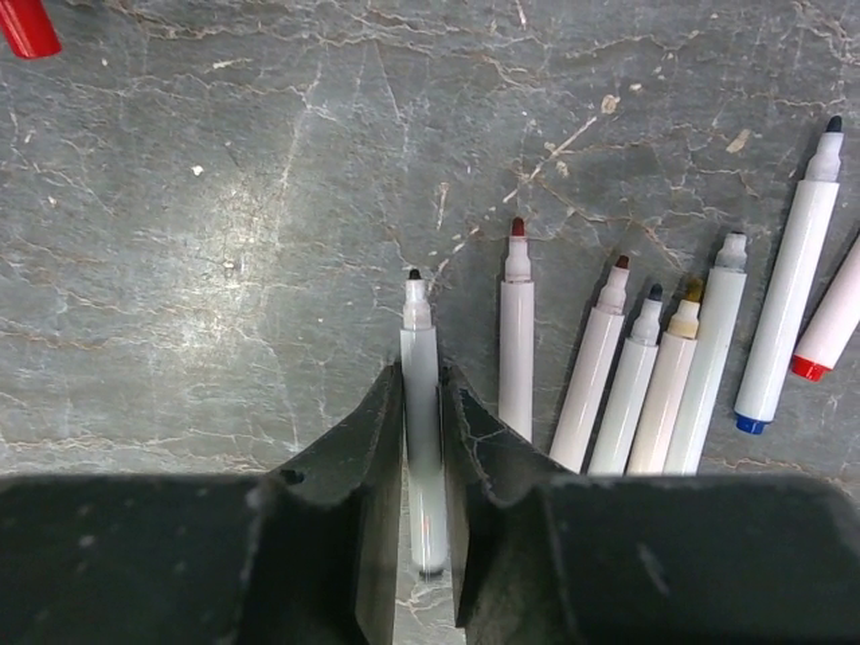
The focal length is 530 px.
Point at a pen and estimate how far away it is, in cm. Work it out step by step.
Position in the image: (813, 202)
Edge pixels: (749, 431), (838, 117)
Size in pixels = sqrt((838 - 749)^2 + (431 - 117)^2) = 326 px
Physical size: about 8.6 cm
Distance from the camera = focal length * physical size / size in pixels = 530 * 8.6 / 326 = 14.0 cm
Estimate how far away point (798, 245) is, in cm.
13.8
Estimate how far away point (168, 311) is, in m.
0.147
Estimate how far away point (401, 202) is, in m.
0.141
